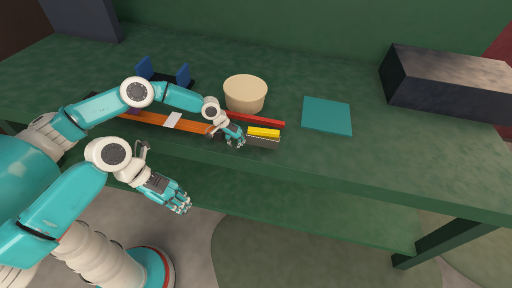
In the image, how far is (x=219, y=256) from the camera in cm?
138.0

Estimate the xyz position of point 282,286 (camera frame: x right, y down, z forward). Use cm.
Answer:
(14.7, 79.1, 129.1)

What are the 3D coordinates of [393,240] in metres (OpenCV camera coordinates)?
(0.745, 0.523, 1.260)

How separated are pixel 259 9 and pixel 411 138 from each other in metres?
0.99

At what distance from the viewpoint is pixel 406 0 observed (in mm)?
1109

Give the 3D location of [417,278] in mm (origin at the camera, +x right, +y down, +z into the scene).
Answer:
(958, 798, 1379)

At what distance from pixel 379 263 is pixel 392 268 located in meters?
0.08

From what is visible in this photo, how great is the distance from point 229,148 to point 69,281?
131.7 centimetres

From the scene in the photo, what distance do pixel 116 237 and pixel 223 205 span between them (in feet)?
2.56

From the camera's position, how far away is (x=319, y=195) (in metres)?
1.41

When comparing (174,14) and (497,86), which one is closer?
(497,86)

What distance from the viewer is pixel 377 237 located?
1264mm

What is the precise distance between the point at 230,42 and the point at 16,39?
4.068 feet

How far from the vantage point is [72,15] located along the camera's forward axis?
1.21 m

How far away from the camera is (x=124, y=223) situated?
156.0 cm

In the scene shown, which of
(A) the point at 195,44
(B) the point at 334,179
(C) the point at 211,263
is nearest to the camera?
(B) the point at 334,179

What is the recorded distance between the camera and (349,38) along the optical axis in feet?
4.21

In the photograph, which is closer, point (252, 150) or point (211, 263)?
point (252, 150)

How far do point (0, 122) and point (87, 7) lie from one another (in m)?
0.68

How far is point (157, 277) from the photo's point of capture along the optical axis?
1.22m

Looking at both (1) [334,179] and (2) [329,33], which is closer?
(1) [334,179]

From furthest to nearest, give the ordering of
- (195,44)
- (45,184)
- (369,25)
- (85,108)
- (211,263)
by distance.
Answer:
(211,263) > (195,44) > (369,25) > (85,108) > (45,184)

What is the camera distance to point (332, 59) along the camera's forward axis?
1.36 m
